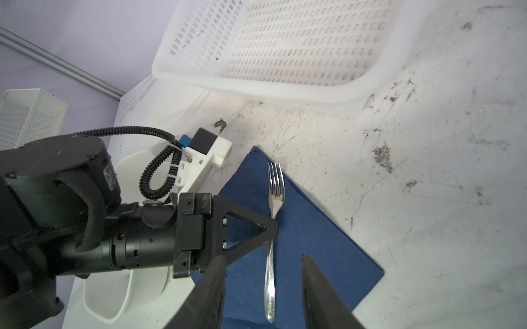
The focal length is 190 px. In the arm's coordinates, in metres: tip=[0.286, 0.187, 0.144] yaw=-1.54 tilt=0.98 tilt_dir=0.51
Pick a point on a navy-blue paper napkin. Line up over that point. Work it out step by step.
Navy-blue paper napkin: at (310, 234)
Where the gripper would land: (327, 248)
Error right in the picture ≈ -0.017 m
Error up in the picture ≈ 0.013 m
Picture right, in the arm's axes = (cos(yaw), sin(yaw)) = (cos(-1.54), sin(-1.54)) = (0.031, -1.000)
Picture up, in the arm's axes = (-sin(yaw), cos(yaw)) = (1.000, 0.031)
Move = error right · picture right + error up · picture up = -0.017 · (0.031, -1.000) + 0.013 · (1.000, 0.031) = (0.012, 0.017) m
New position = tip + move = (0.286, 0.187) + (0.012, 0.017) = (0.298, 0.204) m
Length of the move = √(0.012² + 0.017²) = 0.021 m
Lined up before moving (within 0.02 m)? 0.021 ≥ 0.02, so no
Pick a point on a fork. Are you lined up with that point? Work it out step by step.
Fork: at (277, 186)
Where the gripper would land: (327, 248)
Error right in the picture ≈ -0.054 m
Error up in the picture ≈ 0.068 m
Picture right, in the arm's axes = (cos(yaw), sin(yaw)) = (cos(-1.54), sin(-1.54)) = (0.031, -1.000)
Picture up, in the arm's axes = (-sin(yaw), cos(yaw)) = (1.000, 0.031)
Move = error right · picture right + error up · picture up = -0.054 · (0.031, -1.000) + 0.068 · (1.000, 0.031) = (0.066, 0.056) m
New position = tip + move = (0.286, 0.187) + (0.066, 0.056) = (0.352, 0.243) m
Length of the move = √(0.066² + 0.056²) = 0.087 m
Lined up (within 0.02 m)? 0.087 ≥ 0.02, so no
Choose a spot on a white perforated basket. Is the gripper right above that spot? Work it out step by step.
White perforated basket: at (330, 47)
Where the gripper would land: (327, 248)
Error right in the picture ≈ 0.037 m
Error up in the picture ≈ 0.234 m
Picture right, in the arm's axes = (cos(yaw), sin(yaw)) = (cos(-1.54), sin(-1.54)) = (0.031, -1.000)
Picture up, in the arm's axes = (-sin(yaw), cos(yaw)) = (1.000, 0.031)
Move = error right · picture right + error up · picture up = 0.037 · (0.031, -1.000) + 0.234 · (1.000, 0.031) = (0.235, -0.030) m
New position = tip + move = (0.286, 0.187) + (0.235, -0.030) = (0.521, 0.157) m
Length of the move = √(0.235² + (-0.030)²) = 0.237 m
Lined up (within 0.02 m)? 0.237 ≥ 0.02, so no
